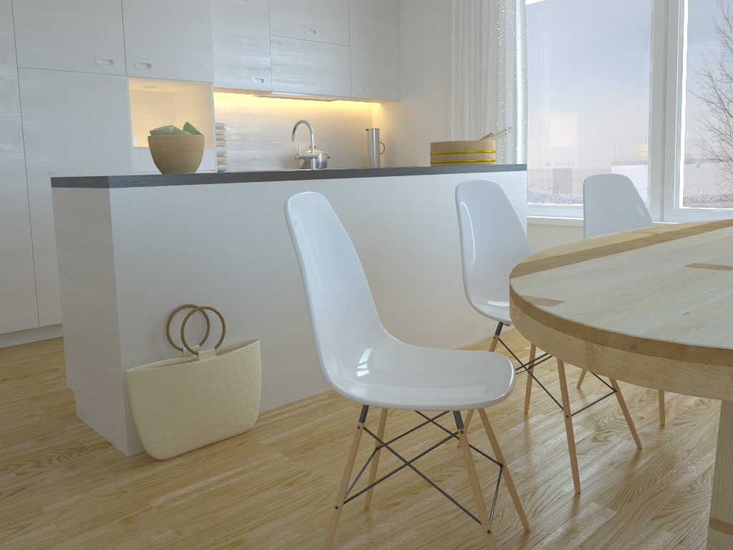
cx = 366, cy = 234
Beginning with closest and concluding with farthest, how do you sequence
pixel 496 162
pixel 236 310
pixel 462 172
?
pixel 236 310, pixel 462 172, pixel 496 162

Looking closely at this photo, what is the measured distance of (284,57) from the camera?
4.88 meters

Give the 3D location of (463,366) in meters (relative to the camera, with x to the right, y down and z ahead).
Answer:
(0.24, 0.33, 1.57)

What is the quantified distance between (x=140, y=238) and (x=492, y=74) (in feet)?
11.5

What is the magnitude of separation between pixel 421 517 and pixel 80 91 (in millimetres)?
3117

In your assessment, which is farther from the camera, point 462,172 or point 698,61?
point 698,61

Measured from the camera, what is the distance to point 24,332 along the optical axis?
3649 mm

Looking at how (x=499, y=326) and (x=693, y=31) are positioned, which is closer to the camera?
(x=499, y=326)

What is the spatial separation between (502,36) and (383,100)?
4.27ft

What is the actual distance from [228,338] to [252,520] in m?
0.79

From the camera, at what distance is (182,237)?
224 cm

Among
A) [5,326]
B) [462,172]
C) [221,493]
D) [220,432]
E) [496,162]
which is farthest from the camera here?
[496,162]

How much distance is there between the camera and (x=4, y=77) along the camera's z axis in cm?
342

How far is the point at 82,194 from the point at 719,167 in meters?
3.64

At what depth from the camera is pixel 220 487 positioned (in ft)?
6.32

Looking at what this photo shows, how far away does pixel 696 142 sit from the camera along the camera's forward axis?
4.03 meters

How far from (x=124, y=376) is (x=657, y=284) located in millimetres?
1702

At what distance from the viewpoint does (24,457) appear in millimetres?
2164

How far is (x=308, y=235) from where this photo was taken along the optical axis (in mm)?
1495

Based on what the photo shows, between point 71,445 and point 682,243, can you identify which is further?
point 71,445

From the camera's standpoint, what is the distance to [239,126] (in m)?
5.09

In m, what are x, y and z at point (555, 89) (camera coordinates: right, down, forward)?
(1.40, -1.08, 4.72)

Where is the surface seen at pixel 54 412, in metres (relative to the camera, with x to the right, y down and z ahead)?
(-1.27, 0.72, 2.57)
